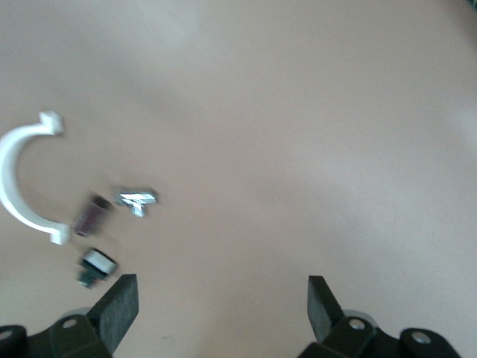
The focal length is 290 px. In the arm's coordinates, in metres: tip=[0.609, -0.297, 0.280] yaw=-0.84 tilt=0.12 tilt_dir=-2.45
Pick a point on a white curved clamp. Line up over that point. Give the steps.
White curved clamp: pixel (12, 142)
Where the gripper would land: (234, 184)
Gap right in the image ≈ -0.321 m
Gap up in the image ≈ 0.072 m
Image right, in the arm's axes = (cos(yaw), sin(yaw)) = (cos(-0.84), sin(-0.84)) = (0.667, -0.745)
Image up, in the arm's axes = (-sin(yaw), cos(yaw)) = (0.745, 0.667)
Move = gap right × image right + gap up × image up = -0.321 × (0.667, -0.745) + 0.072 × (0.745, 0.667) = (-0.160, 0.287) m
New position = tip + move = (0.609, -0.297) + (-0.160, 0.287) = (0.449, -0.010) m
Length of the move = √((-0.160)² + 0.287²) = 0.329 m
Lined up before moving (within 0.02 m)? 0.329 ≥ 0.02, so no
